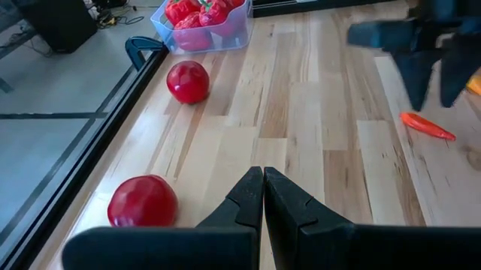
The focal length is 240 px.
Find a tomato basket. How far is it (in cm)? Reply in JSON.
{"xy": [228, 34], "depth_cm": 47.0}
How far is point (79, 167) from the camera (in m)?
0.334
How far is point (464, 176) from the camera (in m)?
0.243
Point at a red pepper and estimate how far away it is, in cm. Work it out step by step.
Position in the image: (192, 37)
Opposite edges: (183, 19), (199, 49)
Size in pixels = √((199 - 183)² + (49 - 19)²) = 34 px
True size ≈ 6.6 cm
Depth = focal length × true size / size in pixels = 240 × 6.6 / 34 = 46.6 cm
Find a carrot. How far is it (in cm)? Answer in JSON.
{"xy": [413, 120], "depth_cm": 29.1}
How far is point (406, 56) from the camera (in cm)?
24.6
